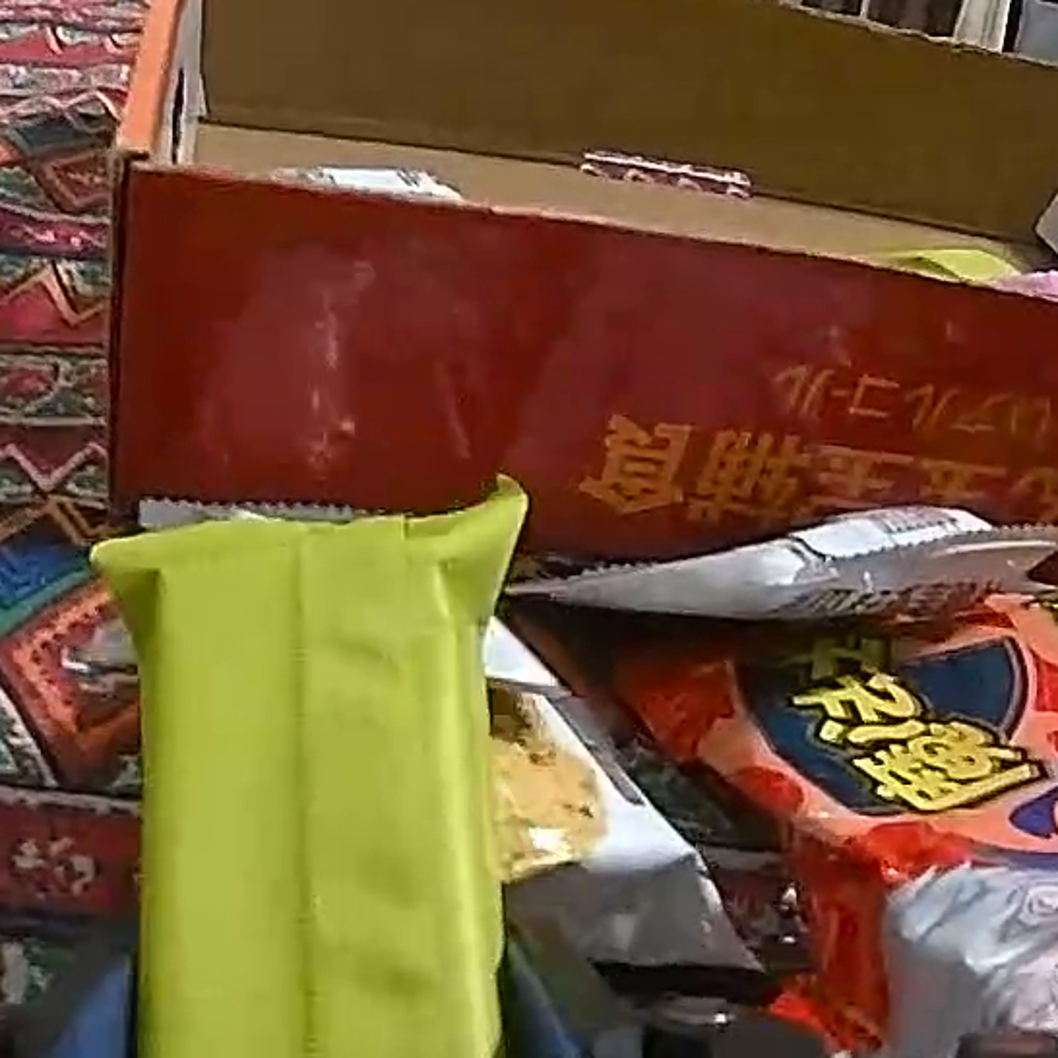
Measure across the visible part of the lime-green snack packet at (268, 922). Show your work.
Physical span ≈ 3.5 cm
Opposite edges: (138, 928), (502, 913)
Span in the image = sqrt((502 - 138)^2 + (928 - 913)^2) = 364 px
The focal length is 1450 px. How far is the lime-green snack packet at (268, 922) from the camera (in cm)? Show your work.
Distance = focal length * physical span / span in the image = 1450 * 3.5 / 364 = 13.9 cm
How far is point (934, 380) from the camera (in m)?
0.253
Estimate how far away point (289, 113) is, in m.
0.446
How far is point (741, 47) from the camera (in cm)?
43.4
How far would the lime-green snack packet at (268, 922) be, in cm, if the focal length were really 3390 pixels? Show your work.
Distance = focal length * physical span / span in the image = 3390 * 3.5 / 364 = 32.6 cm
